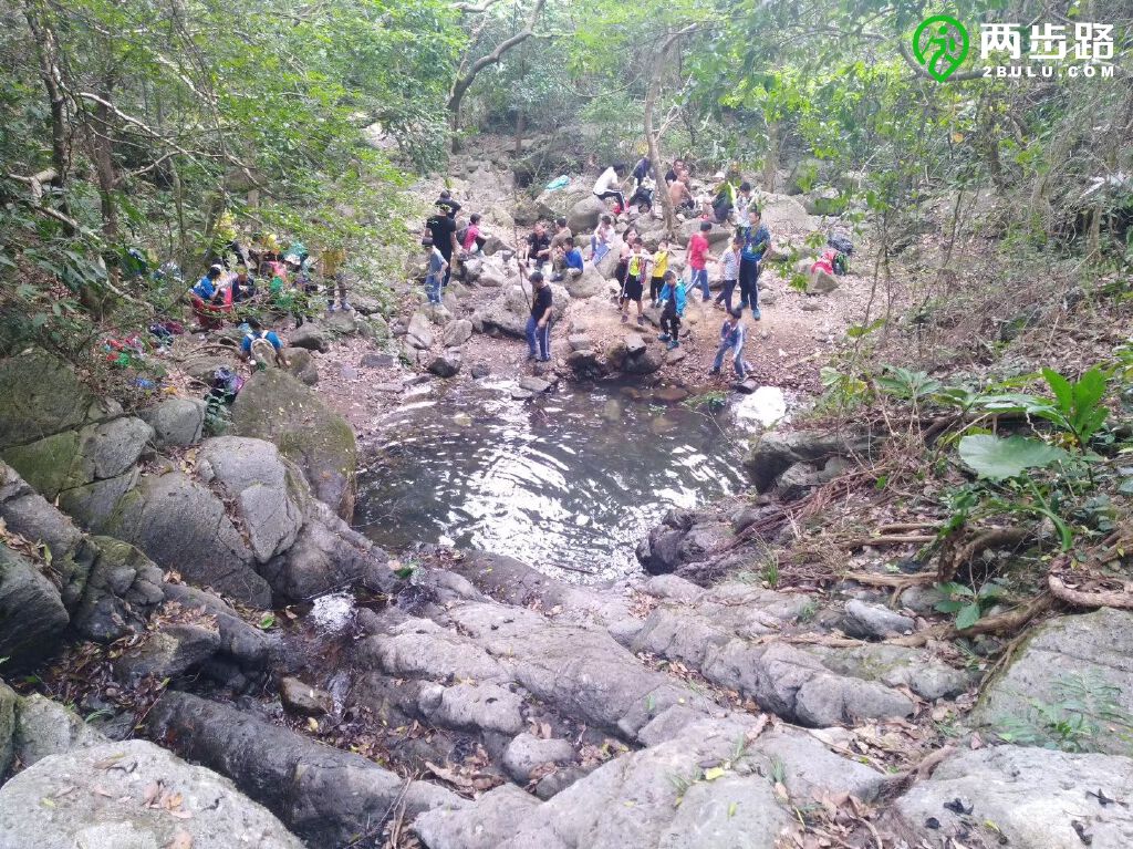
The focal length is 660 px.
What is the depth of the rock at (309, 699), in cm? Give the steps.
Edge pixels: (279, 684), (332, 709)
True size ≈ 41.7 cm
Apparent size = √((332 - 279)² + (709 - 684)²) = 59 px
Distance = focal length · true size / apparent size = 660 · 41.7 / 59 = 466.5 cm
